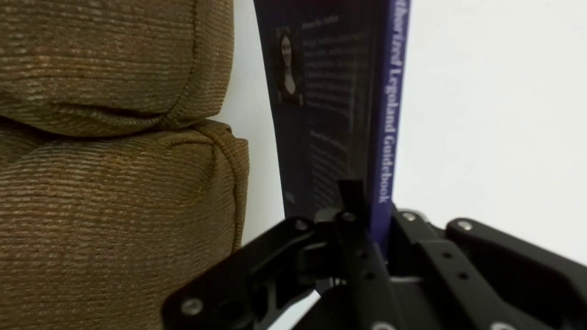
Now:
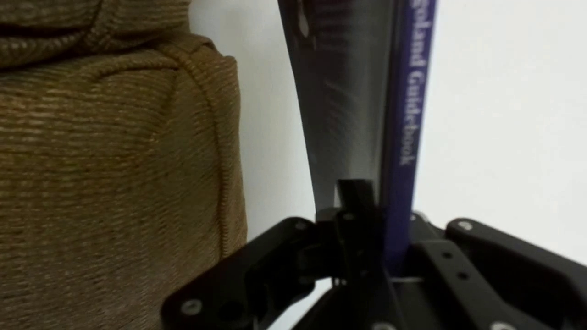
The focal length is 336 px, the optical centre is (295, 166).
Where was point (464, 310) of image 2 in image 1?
on the gripper
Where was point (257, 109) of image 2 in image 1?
[256, 182]
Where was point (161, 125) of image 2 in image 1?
[205, 181]
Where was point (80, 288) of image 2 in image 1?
[138, 301]
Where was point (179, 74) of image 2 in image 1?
[215, 148]
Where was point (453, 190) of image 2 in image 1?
hidden
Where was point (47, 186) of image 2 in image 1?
[134, 216]
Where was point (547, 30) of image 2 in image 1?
[472, 128]
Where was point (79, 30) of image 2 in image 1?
[161, 115]
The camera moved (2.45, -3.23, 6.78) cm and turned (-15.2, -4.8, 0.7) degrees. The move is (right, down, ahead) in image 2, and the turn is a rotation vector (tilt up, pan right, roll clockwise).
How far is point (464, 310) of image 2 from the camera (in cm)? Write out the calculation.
Match in image 1: it moves with the camera, so can't triangulate
Depth ≈ 7.4 cm
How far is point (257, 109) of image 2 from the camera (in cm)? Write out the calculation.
Match in image 1: (256, 182)
Lens distortion: small
With the camera's turn undone = (256, 182) rotated by (15.2, 4.8, -0.7) degrees = (284, 92)
Shift in x = 284 - 257 = 27 px
Pixels from centre = 284 - 295 = -11 px
Depth = (focal length · move right - pixels from centre · move ahead) / shift = (336 · 2.45 - (-11) · 6.78) / 27 = (823.2 - (-74.58)) / 27 = 897.78 / 27 = 33.3 cm
